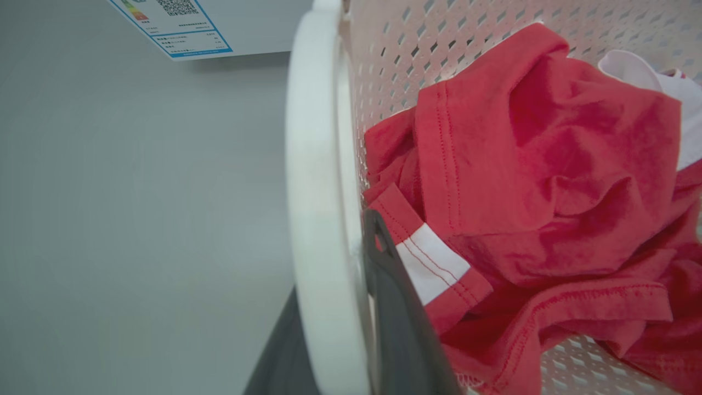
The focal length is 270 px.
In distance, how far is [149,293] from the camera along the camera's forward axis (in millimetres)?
267

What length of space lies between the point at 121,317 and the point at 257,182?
0.197 m

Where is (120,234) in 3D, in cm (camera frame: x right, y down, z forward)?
(-24.1, 2.7, 26.9)

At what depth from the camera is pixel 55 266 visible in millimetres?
263

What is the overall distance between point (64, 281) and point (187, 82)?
247 mm

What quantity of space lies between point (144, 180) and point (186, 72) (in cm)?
12.4

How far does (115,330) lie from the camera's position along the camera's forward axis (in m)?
0.260

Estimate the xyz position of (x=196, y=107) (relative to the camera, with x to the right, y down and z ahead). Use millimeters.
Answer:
(-166, -109, 282)

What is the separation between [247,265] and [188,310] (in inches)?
3.50

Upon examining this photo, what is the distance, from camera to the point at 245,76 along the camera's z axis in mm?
286

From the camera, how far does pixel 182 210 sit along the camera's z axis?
0.902ft

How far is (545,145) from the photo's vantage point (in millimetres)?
149

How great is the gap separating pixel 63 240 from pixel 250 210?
20.6cm

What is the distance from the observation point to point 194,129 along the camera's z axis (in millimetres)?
280

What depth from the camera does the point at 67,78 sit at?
0.271m

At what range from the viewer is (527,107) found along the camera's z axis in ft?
0.491

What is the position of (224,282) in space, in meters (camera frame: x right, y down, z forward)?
(-0.122, 0.070, 0.253)

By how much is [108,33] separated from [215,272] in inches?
11.41
